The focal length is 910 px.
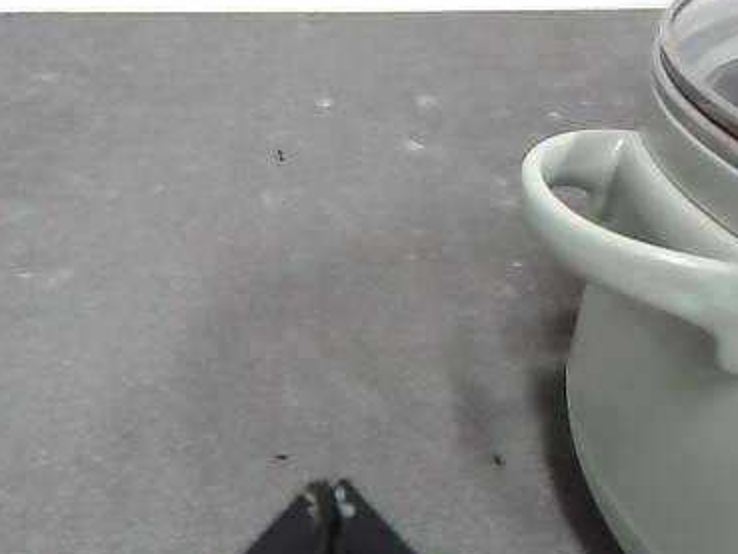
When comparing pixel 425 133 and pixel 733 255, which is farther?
pixel 425 133

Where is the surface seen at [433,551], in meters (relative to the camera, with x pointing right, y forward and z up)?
(0.020, 0.274, -0.084)

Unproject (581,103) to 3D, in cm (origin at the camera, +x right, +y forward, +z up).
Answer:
(13.6, 59.9, 11.1)

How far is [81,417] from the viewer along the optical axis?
0.321 metres

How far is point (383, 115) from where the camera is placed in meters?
0.575

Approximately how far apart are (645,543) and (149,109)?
1.411 feet

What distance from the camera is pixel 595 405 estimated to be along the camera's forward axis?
262mm

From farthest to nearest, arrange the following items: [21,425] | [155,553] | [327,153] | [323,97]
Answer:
1. [323,97]
2. [327,153]
3. [21,425]
4. [155,553]

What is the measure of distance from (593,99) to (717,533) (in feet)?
1.423

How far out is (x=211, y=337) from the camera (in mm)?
365

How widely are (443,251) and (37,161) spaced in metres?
0.237

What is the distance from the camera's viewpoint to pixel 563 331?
0.377 metres

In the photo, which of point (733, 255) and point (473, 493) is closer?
point (733, 255)

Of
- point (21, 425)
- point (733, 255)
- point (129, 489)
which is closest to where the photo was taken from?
point (733, 255)

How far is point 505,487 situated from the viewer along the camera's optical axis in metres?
0.299

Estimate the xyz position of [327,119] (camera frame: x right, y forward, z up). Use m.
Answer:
(-0.026, 0.566, 0.097)

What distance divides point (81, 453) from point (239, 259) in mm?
138

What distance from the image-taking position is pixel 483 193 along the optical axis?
0.484 metres

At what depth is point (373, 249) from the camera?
430 millimetres

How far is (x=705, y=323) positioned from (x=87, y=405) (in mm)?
224

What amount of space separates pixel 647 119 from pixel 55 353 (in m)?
0.237

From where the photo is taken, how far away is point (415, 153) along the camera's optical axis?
1.731 ft

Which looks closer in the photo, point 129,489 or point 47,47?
point 129,489
